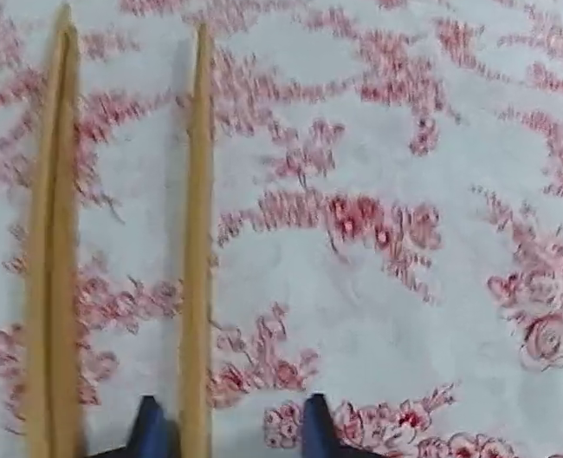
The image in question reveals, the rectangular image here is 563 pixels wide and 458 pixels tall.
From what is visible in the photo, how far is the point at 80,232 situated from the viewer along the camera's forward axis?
162 millimetres

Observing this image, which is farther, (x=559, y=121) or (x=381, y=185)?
(x=559, y=121)

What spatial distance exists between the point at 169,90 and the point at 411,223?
11.3 cm

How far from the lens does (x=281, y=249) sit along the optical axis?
0.163m

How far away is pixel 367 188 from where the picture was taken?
18.4cm

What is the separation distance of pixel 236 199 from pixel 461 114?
109 mm

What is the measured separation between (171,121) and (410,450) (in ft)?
0.476

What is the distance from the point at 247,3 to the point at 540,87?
16.0 centimetres

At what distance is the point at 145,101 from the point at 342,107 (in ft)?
0.262

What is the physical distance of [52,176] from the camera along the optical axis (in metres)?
0.175

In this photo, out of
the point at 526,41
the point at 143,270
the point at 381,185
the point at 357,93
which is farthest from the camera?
the point at 526,41

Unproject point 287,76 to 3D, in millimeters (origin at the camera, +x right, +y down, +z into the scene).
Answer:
(4, -66, 225)

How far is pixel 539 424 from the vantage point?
0.129 metres

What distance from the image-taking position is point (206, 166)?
182 millimetres

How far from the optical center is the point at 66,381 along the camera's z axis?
12.5 centimetres

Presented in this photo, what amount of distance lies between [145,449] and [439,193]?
0.135 metres

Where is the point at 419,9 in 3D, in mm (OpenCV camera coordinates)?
(82, -129, 287)

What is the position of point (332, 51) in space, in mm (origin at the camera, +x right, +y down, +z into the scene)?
(25, -84, 243)

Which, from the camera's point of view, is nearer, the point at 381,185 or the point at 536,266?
the point at 536,266

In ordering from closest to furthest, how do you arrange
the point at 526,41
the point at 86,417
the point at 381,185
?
the point at 86,417, the point at 381,185, the point at 526,41

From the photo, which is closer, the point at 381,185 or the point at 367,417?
the point at 367,417

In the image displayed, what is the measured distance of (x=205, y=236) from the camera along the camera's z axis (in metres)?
0.162

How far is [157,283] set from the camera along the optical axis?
0.497 feet
